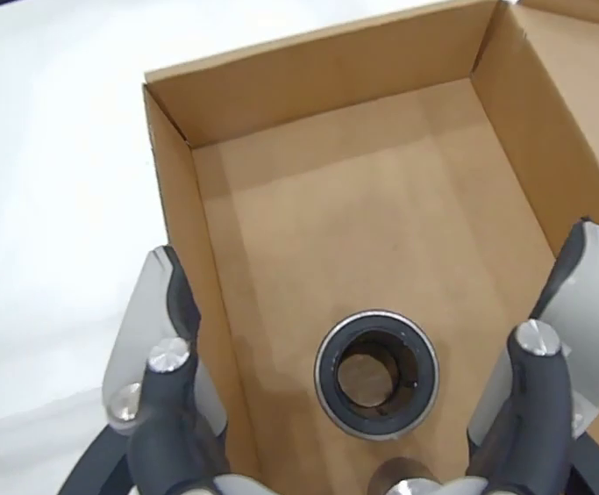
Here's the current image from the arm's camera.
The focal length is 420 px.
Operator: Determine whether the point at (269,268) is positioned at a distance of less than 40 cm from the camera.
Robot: Yes
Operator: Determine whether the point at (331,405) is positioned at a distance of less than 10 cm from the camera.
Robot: No
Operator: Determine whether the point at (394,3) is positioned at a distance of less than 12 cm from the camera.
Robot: No
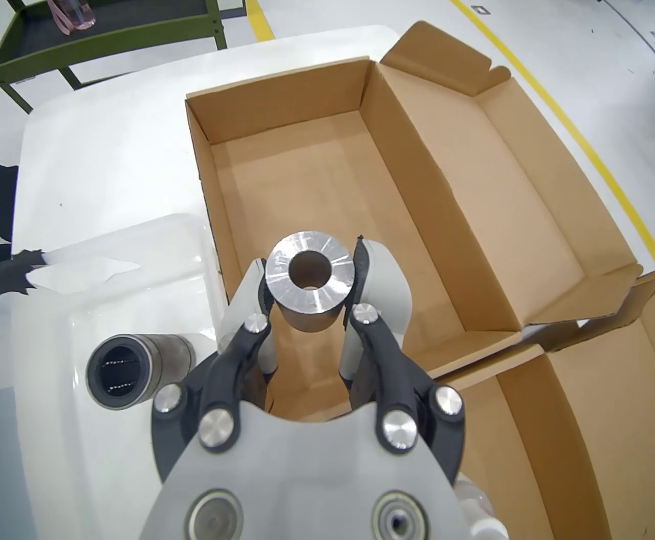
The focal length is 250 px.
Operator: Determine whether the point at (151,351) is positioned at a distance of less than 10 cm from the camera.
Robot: No
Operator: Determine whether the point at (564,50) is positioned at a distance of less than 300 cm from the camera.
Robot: Yes
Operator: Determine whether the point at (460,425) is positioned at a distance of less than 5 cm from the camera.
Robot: No
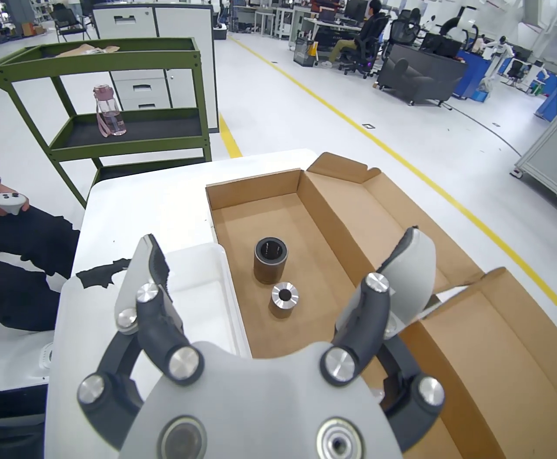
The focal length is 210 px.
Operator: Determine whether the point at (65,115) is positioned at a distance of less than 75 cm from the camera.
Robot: No
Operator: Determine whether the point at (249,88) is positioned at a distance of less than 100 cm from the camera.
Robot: No
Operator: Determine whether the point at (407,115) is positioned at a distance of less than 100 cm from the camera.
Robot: No
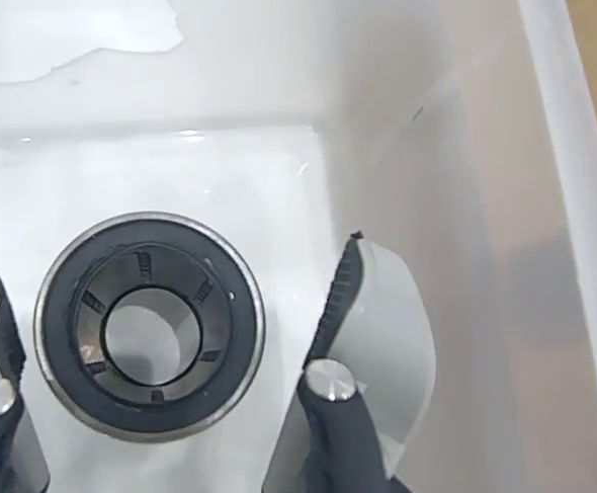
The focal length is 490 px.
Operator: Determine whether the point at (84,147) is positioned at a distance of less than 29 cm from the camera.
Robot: Yes
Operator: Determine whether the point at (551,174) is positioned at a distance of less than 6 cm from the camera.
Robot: No
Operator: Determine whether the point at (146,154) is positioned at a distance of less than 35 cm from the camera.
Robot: Yes
